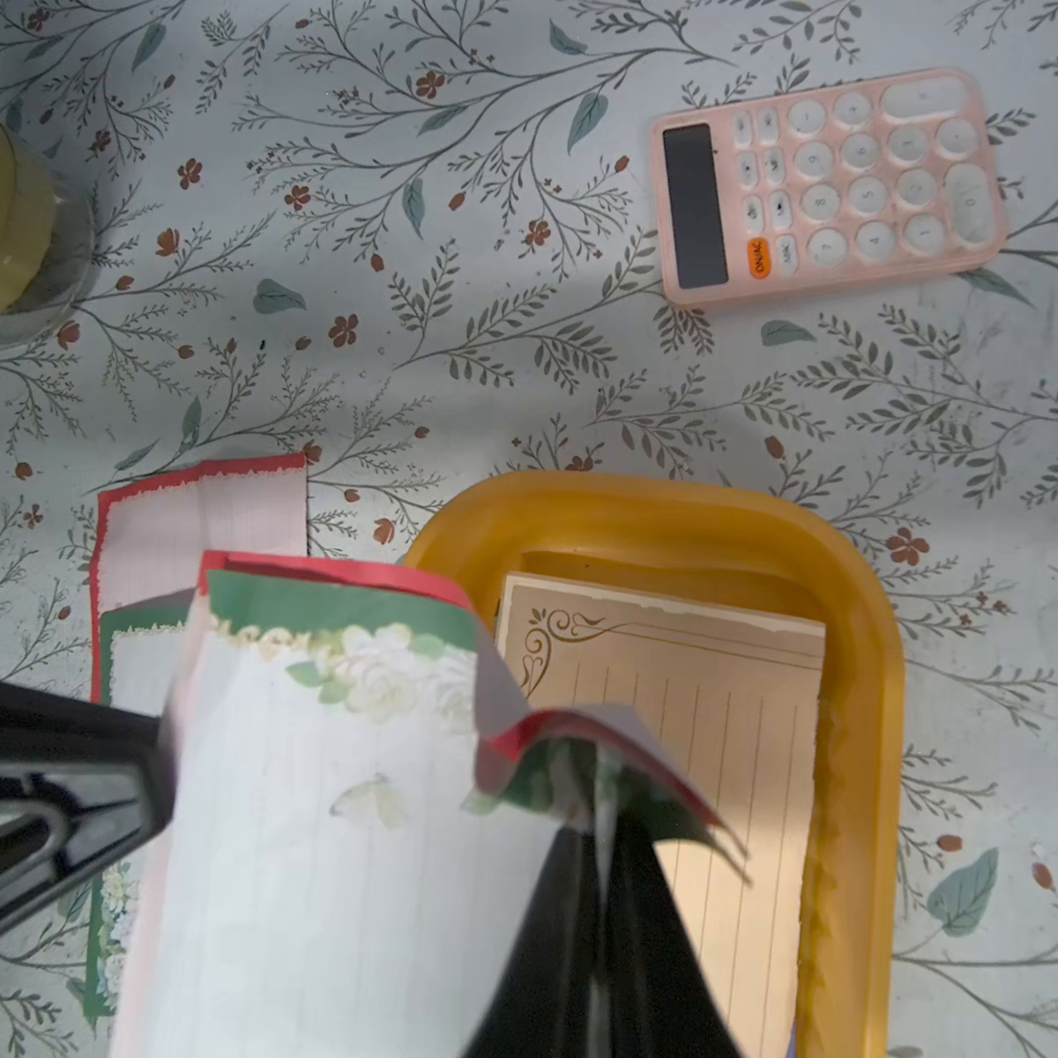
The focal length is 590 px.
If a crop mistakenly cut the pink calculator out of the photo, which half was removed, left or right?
right
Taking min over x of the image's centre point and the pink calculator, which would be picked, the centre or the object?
the centre
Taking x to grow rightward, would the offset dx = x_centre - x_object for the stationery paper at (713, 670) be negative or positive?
negative
